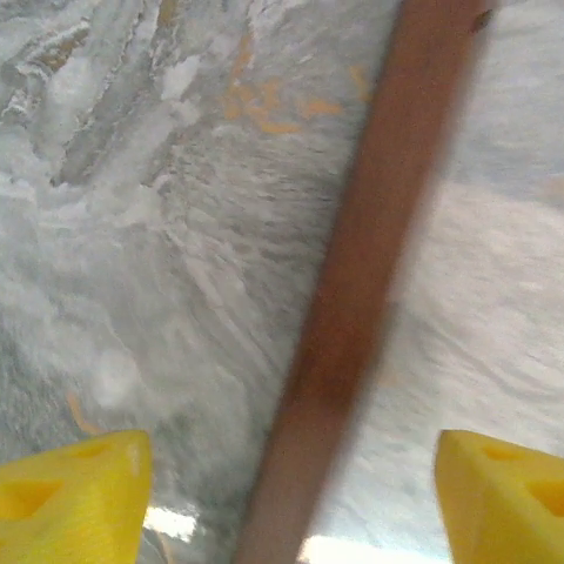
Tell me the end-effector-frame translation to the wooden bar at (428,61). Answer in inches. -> Right by 1.2 in; up by 2.8 in; forward by 1.9 in.
